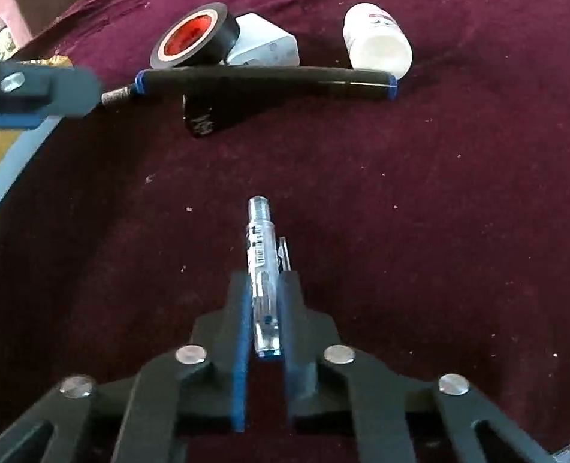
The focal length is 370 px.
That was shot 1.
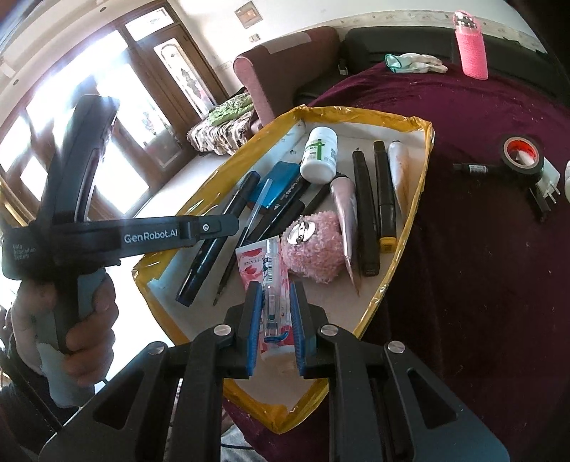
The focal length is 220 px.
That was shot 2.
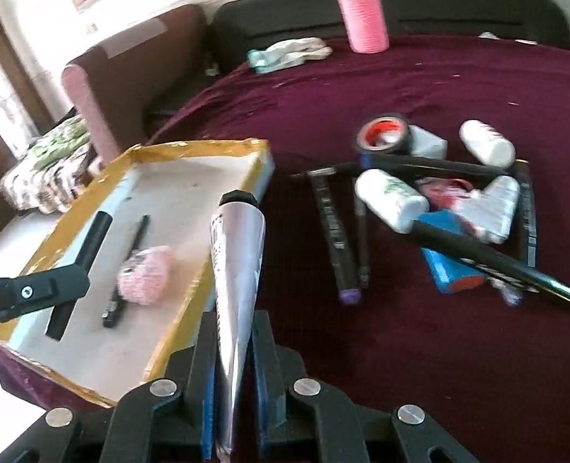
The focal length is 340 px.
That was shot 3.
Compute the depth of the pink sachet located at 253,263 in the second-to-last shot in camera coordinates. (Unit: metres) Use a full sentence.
Relative to the camera, the pink sachet located at 253,263 in the second-to-last shot sits at a depth of 0.162 m.
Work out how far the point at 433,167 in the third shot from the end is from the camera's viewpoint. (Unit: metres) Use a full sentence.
The camera is separated from the point at 433,167 in the third shot from the end by 0.159 m.
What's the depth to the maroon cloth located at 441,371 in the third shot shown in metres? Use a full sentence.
The maroon cloth located at 441,371 in the third shot shown lies at roughly 0.175 m from the camera.
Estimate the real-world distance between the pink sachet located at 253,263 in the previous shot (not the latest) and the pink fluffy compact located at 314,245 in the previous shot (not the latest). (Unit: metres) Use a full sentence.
The pink sachet located at 253,263 in the previous shot (not the latest) and the pink fluffy compact located at 314,245 in the previous shot (not the latest) are 0.049 m apart.
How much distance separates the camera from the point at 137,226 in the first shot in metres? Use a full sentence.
Measured from the camera, the point at 137,226 in the first shot is 0.171 m away.
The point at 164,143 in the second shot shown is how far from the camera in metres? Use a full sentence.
The point at 164,143 in the second shot shown has a depth from the camera of 2.546 m.
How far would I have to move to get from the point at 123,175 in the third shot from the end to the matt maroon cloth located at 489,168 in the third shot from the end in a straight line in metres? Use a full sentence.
A straight line from the point at 123,175 in the third shot from the end to the matt maroon cloth located at 489,168 in the third shot from the end would be 0.192 m long.
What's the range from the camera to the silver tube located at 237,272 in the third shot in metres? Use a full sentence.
The camera depth at the silver tube located at 237,272 in the third shot is 0.111 m.
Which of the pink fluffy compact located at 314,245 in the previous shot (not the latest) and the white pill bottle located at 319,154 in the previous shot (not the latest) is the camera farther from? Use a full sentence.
Seen from the camera, of the pink fluffy compact located at 314,245 in the previous shot (not the latest) and the white pill bottle located at 319,154 in the previous shot (not the latest) the further one is the white pill bottle.
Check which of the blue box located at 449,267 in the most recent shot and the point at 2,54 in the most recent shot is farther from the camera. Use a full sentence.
Between the blue box located at 449,267 in the most recent shot and the point at 2,54 in the most recent shot, the more distant from the lens is the point at 2,54 in the most recent shot.
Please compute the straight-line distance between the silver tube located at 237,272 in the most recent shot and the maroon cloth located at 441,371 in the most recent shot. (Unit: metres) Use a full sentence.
A string stretched from the silver tube located at 237,272 in the most recent shot to the maroon cloth located at 441,371 in the most recent shot would measure 0.146 m.
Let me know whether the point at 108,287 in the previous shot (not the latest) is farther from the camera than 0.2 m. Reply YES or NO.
NO
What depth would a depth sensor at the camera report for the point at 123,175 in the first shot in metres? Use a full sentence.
Measured from the camera, the point at 123,175 in the first shot is 0.194 m away.
